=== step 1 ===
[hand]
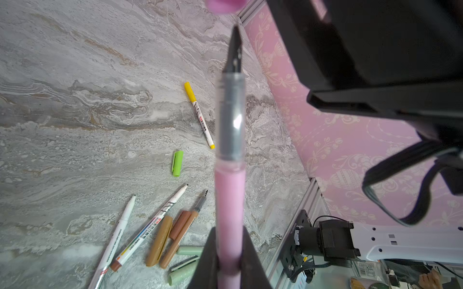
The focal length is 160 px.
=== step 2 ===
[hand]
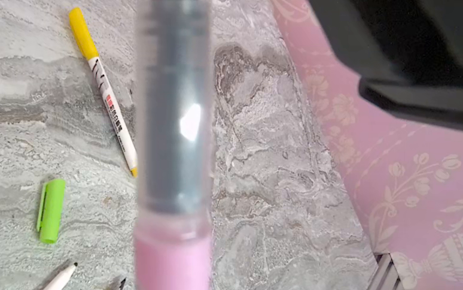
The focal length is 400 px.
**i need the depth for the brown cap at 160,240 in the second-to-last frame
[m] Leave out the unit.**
0.221

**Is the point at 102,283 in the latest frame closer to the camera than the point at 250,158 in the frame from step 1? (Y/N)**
Y

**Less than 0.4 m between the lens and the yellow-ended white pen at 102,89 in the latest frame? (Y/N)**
Y

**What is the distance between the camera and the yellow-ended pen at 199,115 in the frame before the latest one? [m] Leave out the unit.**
0.341

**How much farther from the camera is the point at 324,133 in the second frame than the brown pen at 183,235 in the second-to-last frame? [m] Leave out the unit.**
0.510

